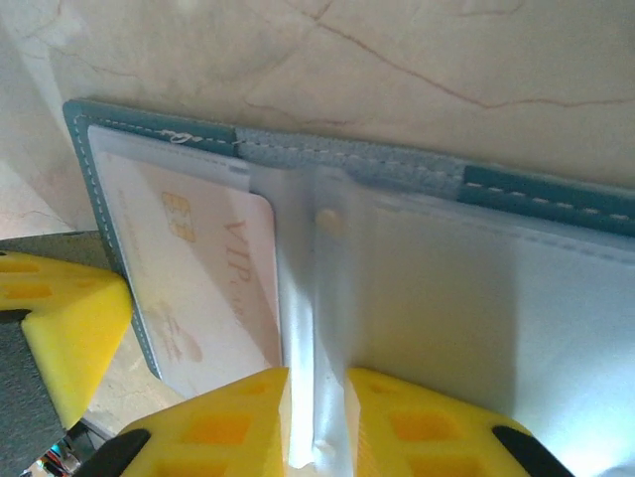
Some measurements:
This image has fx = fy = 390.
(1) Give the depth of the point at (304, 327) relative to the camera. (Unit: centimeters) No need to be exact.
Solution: 9 cm
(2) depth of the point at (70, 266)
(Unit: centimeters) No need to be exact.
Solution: 12 cm
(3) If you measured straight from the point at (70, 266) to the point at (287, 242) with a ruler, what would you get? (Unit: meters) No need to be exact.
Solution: 0.08 m
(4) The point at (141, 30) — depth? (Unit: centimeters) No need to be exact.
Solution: 8 cm
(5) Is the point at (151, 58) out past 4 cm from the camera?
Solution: yes
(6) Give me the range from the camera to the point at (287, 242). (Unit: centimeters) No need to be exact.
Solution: 8 cm
